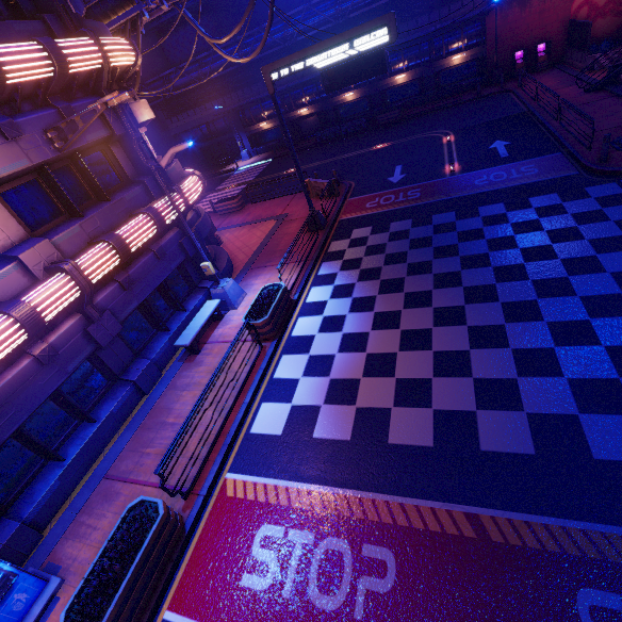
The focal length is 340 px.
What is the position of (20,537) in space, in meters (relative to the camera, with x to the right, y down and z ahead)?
(-6.70, 5.21, 8.00)

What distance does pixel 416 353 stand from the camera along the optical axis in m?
9.31

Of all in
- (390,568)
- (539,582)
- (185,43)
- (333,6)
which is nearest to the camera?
(539,582)

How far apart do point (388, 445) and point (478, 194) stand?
12.6 metres

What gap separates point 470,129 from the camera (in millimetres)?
22673

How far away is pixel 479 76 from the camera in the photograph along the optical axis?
1196 inches

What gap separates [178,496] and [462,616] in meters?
6.08

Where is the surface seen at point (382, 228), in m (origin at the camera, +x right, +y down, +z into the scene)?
(3.31, -3.83, 15.63)

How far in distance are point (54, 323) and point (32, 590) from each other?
5.70 metres

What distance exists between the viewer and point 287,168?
101 ft

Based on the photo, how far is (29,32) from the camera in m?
8.92

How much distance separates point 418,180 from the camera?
18.7 meters

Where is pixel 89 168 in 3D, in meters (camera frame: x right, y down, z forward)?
(-7.16, -4.62, 10.94)

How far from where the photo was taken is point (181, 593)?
664cm

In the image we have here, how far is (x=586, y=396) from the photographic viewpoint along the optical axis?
7.00 m

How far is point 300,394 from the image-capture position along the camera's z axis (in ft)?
31.2

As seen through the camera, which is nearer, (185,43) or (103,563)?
(103,563)

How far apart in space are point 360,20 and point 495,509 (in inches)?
1532

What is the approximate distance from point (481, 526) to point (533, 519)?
0.82 m

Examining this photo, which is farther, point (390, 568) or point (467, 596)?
point (390, 568)

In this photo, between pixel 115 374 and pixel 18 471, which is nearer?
pixel 18 471

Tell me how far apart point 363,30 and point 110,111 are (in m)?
9.10

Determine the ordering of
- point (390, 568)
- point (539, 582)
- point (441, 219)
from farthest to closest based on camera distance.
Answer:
point (441, 219) → point (390, 568) → point (539, 582)
